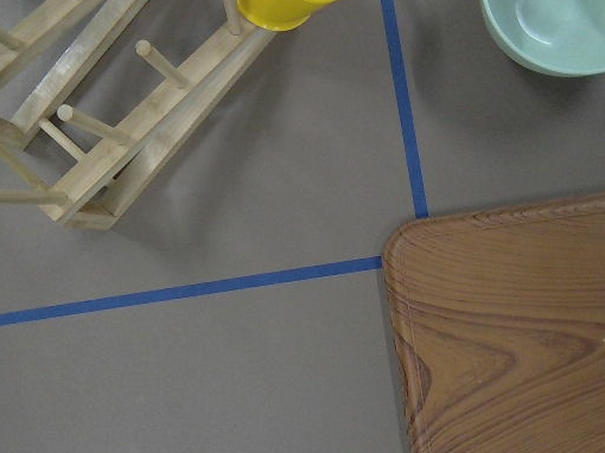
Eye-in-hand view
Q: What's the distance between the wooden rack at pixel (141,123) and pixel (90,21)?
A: ~14 centimetres
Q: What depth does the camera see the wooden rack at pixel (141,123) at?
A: Depth: 37 centimetres.
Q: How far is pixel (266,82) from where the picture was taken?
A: I'd estimate 45 centimetres.
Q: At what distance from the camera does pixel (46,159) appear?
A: The depth is 46 centimetres.
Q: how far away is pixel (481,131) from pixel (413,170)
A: Straight line: 6 centimetres.
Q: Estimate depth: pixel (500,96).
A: Around 43 centimetres.
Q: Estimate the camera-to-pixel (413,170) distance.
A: Around 44 centimetres.
